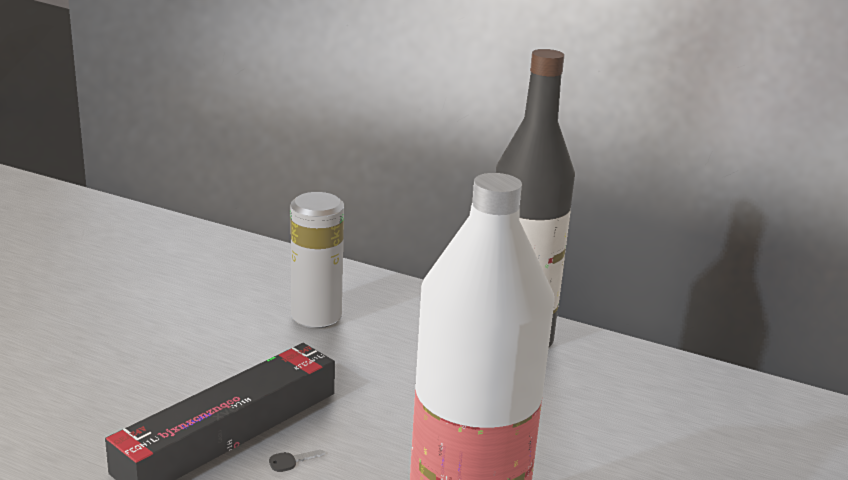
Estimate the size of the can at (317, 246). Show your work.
True size: about 13.9 cm
Opposite edges: (317, 192), (317, 327)
Apparent size = 327 - 192 = 135 px
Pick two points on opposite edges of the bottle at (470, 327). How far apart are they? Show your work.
True size: about 8.4 cm
Opposite edges: (419, 324), (549, 332)
Apparent size = sqrt((549 - 419)^2 + (332 - 324)^2) = 130 px
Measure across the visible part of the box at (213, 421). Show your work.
True size: about 21.9 cm
Opposite edges: (108, 473), (334, 364)
Apparent size = sqrt((334 - 108)^2 + (473 - 364)^2) = 251 px
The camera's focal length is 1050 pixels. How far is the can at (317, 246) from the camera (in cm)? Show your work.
Distance = focal length * true size / apparent size = 1050 * 13.9 / 135 = 108.1 cm
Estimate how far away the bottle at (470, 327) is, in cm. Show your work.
Distance = focal length * true size / apparent size = 1050 * 8.4 / 130 = 67.8 cm
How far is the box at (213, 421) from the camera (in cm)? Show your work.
Distance = focal length * true size / apparent size = 1050 * 21.9 / 251 = 91.6 cm
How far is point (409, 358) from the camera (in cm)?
104.3
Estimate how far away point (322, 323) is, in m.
1.079
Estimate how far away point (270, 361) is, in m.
0.956
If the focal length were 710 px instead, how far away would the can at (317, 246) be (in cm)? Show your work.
Distance = focal length * true size / apparent size = 710 * 13.9 / 135 = 73.1 cm
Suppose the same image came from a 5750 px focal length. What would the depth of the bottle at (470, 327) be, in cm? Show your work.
Distance = focal length * true size / apparent size = 5750 * 8.4 / 130 = 371.5 cm
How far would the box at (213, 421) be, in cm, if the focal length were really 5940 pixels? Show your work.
Distance = focal length * true size / apparent size = 5940 * 21.9 / 251 = 518.3 cm
